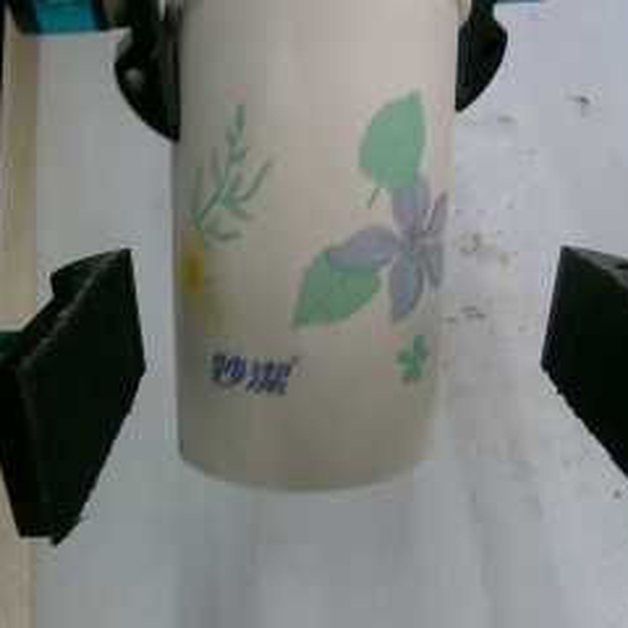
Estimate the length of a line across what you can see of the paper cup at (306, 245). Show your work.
Physical size ≈ 4.6 cm
Opposite edges: (174, 245), (443, 245)
Size in the image = 443 − 174 = 269 px
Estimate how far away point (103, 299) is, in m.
0.088
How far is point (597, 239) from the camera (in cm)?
25.3
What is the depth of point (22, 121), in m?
0.229
